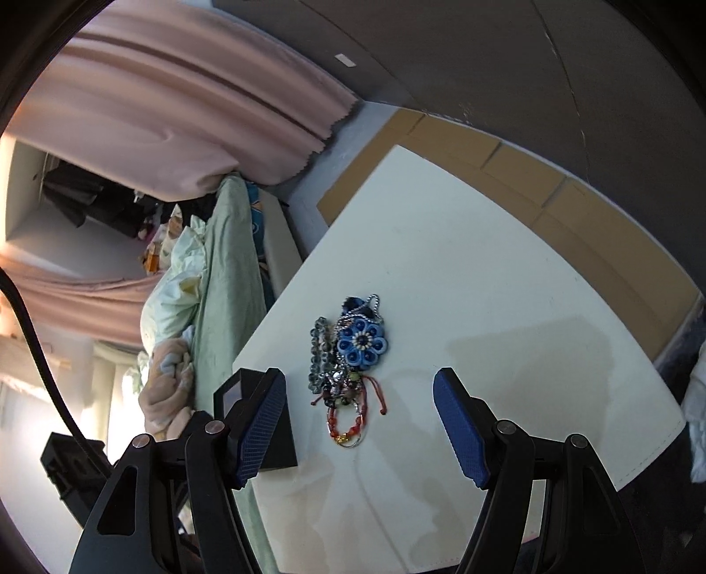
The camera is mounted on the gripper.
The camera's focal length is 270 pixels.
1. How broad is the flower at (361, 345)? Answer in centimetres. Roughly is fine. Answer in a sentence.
The flower at (361, 345) is approximately 4 centimetres in width.
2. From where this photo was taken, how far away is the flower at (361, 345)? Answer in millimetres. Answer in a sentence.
The flower at (361, 345) appears at a camera distance of 212 millimetres.
